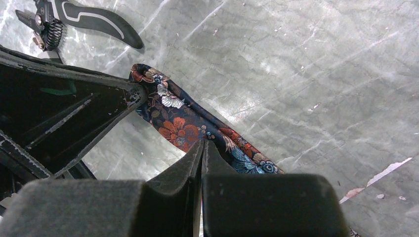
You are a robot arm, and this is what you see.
depth of point column 332, row 163
a: 22 inches
b: 5 inches
c: 10 inches
d: 2 inches
b

Which object, point column 236, row 95 or point column 159, row 99, has more distance to the camera?
a: point column 236, row 95
b: point column 159, row 99
b

Which is the more faraway one, point column 110, row 22 or point column 264, row 167?
a: point column 264, row 167
b: point column 110, row 22
b

Please tell me the depth of point column 221, row 45 as seen from the camera.
a: 3 inches
b: 5 inches
b

Estimate the true distance between point column 221, row 45 and point column 110, row 22.
a: 5 inches
b: 7 inches
c: 4 inches
c

the depth at point column 200, row 148?
a: 1 inch
b: 2 inches
c: 3 inches
d: 5 inches
d

